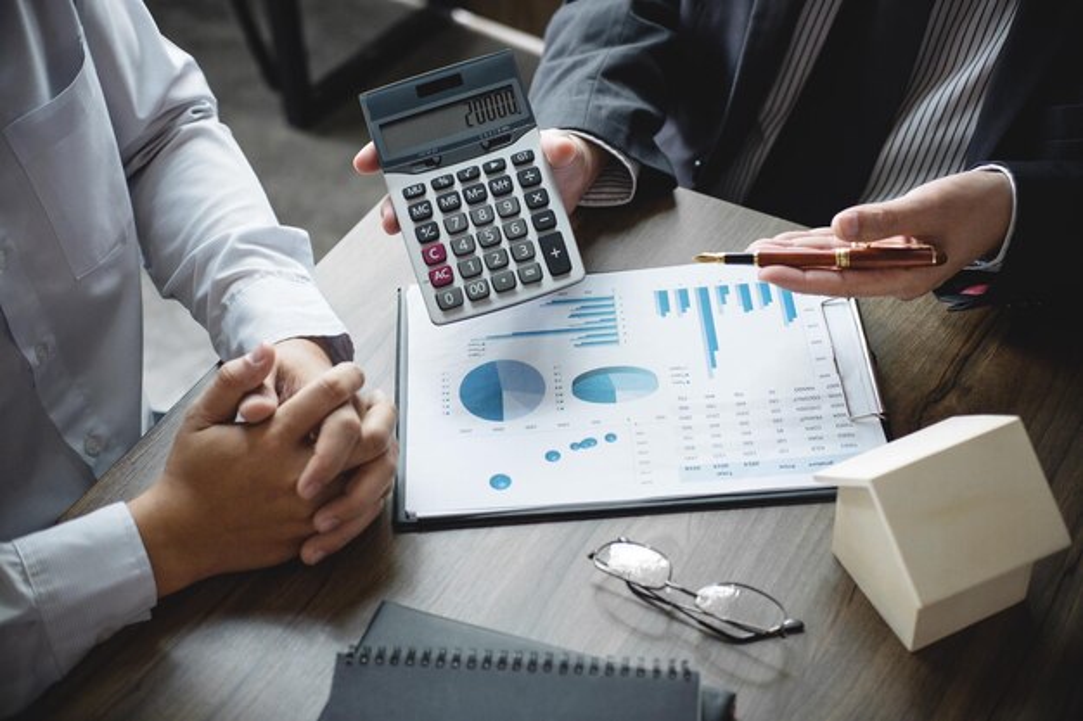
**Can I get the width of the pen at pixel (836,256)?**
about 1.2 centimeters

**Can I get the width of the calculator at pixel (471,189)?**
about 9.7 centimeters

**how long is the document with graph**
about 27.9 centimeters

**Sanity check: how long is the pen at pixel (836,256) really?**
about 14.8 centimeters

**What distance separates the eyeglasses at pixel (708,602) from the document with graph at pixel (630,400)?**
about 14.1 centimeters

